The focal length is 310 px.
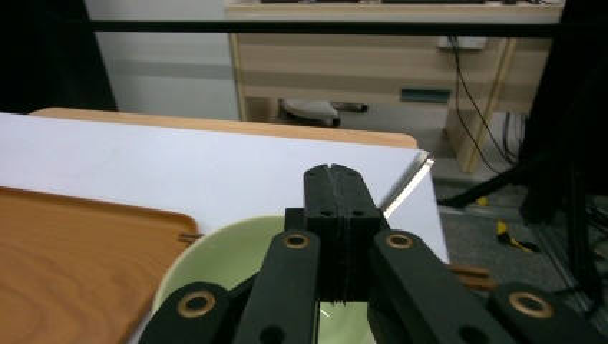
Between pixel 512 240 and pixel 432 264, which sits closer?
pixel 432 264

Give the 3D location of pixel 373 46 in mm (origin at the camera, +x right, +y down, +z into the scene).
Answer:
(293, -523, 1296)

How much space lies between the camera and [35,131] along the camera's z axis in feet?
1.737

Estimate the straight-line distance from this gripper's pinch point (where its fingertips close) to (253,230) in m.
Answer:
0.122

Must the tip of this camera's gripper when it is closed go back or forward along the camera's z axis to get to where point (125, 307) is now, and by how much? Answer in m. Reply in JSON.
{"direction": "forward", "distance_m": 0.120}

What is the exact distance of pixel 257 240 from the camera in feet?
0.731

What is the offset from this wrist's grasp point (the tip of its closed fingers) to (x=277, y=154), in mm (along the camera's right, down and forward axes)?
(-45, -32, 331)

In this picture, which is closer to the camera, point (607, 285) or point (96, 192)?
point (96, 192)

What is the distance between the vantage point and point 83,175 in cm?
40.2

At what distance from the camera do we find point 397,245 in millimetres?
70

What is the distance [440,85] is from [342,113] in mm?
891

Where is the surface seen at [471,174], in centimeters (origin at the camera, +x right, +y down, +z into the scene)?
(80.6, 1.2, 148.9)

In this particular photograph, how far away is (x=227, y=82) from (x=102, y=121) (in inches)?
38.01

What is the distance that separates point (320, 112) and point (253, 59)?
609 mm

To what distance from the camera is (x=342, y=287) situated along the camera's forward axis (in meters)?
0.082

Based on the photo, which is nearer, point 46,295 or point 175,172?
point 46,295

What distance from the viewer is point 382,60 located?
1.321 metres

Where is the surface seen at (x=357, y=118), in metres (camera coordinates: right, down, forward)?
(0.367, -0.360, 2.096)

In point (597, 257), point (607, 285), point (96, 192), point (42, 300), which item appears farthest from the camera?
point (597, 257)

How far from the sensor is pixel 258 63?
4.807 feet

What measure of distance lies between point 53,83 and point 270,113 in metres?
1.077

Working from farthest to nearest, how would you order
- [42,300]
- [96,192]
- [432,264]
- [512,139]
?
[512,139], [96,192], [42,300], [432,264]

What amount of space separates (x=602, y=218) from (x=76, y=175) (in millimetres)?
1644

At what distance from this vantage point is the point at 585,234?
969 mm

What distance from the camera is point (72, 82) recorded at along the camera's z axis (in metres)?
1.369

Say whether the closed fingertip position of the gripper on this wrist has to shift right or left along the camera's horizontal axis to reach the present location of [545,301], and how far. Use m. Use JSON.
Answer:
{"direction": "right", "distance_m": 0.033}

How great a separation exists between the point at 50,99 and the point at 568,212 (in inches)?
79.28
